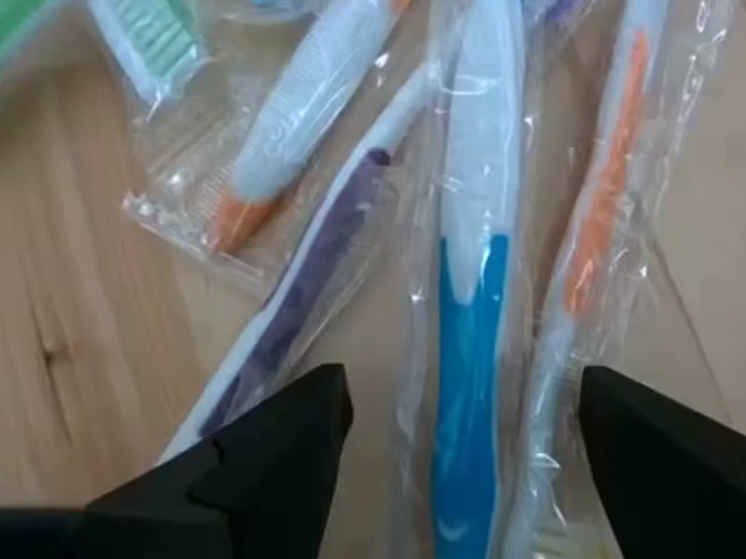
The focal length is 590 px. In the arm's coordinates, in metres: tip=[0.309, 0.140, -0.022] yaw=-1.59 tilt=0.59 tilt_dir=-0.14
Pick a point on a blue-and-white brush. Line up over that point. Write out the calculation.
Blue-and-white brush: pixel (472, 304)
Going straight down, the gripper lands at: (463, 389)
Error right in the image: about 0.000 m
Error up in the image: about 0.013 m
Image right, in the arm's axes = (cos(yaw), sin(yaw)) = (cos(-1.59), sin(-1.59)) = (-0.019, -1.000)
Image up, in the arm's axes = (-sin(yaw), cos(yaw)) = (1.000, -0.019)
Move = error right * image right + error up * image up = 0.000 * (-0.019, -1.000) + 0.013 * (1.000, -0.019) = (0.013, 0.000) m
Target = tip + move = (0.309, 0.140) + (0.013, 0.000) = (0.322, 0.140) m
Distance to move = sqrt(0.013^2 + 0.000^2) = 0.013 m
Lined up already (within 0.02 m)? 0.013 < 0.02, so yes
